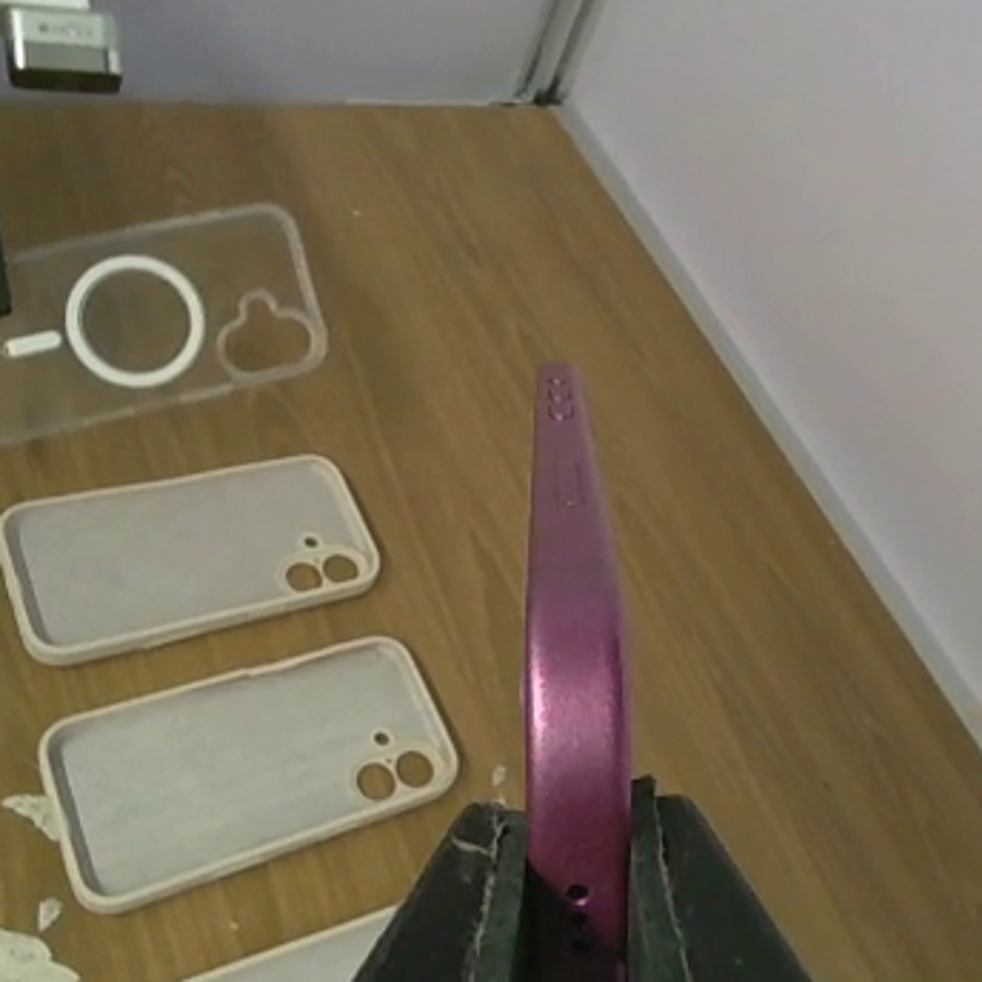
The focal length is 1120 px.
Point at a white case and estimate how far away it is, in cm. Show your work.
Pixel: (189, 786)
Edges: (64, 824), (432, 702)
Span in pixels = √((432 - 64)² + (824 - 702)²) = 388 px
True span ≈ 14.9 cm
Depth = focal length · true span / span in pixels = 1120 · 14.9 / 388 = 43.0 cm
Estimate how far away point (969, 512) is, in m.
0.609
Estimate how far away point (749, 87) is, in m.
0.694
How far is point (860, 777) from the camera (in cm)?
54.4
